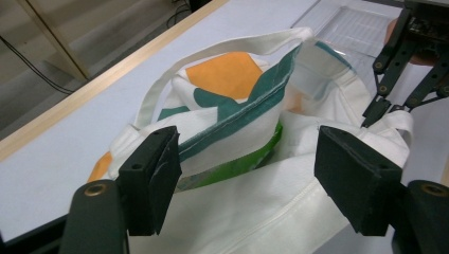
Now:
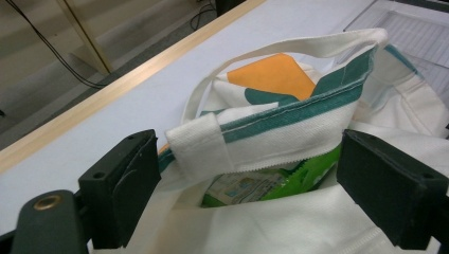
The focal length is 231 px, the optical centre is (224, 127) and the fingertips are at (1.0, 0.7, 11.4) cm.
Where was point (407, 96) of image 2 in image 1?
[343, 89]
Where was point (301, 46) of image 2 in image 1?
[243, 44]
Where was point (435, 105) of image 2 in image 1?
[364, 96]
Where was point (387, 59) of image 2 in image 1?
[322, 55]
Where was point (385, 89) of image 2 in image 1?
[326, 83]
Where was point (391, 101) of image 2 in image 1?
[331, 93]
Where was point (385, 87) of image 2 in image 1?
[326, 81]
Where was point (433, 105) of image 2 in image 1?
[362, 96]
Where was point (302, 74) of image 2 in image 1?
[257, 70]
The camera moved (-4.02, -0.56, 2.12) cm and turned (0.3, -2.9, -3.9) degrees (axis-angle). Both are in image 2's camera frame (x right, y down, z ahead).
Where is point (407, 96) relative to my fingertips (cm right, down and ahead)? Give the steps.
Match in image 1: (343, 89)
Lens distortion: small
With the camera's turn undone = (343, 89) rotated by (-0.3, 2.9, 3.9) degrees = (360, 98)
Disparity in x = 360 - 407 = -47 px
Pixels from centre = 360 - 224 = 136 px
Depth = (focal length * move right - pixels from centre * move ahead) / disparity = (231 * (-4.02) - 136 * 2.12) / (-47) = (-928.62 - 288.32) / (-47) = -1216.94 / (-47) = 25.9 cm
Right of the camera: about 20.7 cm
Down from the camera: about -3.5 cm
From the fingertips = (right, down, depth) - fingertips = (20.7, -3.5, 25.9) - (1.0, 0.7, 11.4) = (19.7, -4.2, 14.5) cm
If I closed now, would that point be between the fingertips? no
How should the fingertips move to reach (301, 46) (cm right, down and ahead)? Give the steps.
Match in image 1: (243, 44)
Lens distortion: small
With the camera's turn undone = (243, 44) rotated by (-0.3, 2.9, 3.9) degrees = (260, 47)
Disparity in x = 260 - 301 = -41 px
Pixels from centre = 260 - 224 = 36 px
Depth = (focal length * move right - pixels from centre * move ahead) / disparity = (231 * (-4.02) - 36 * 2.12) / (-41) = (-928.62 - 76.32) / (-41) = -1004.94 / (-41) = 24.5 cm
Right of the camera = (x - centre x) * depth / focal length = (301 - 224) * 24.5 / 231 = 8.2 cm
Down from the camera = (y - centre y) * depth / focal length = (46 - 127) * 24.5 / 231 = -8.6 cm
From the fingertips = (right, down, depth) - fingertips = (8.2, -8.6, 24.5) - (1.0, 0.7, 11.4) = (7.2, -9.3, 13.1) cm
If I closed now, would that point be between the fingertips? no
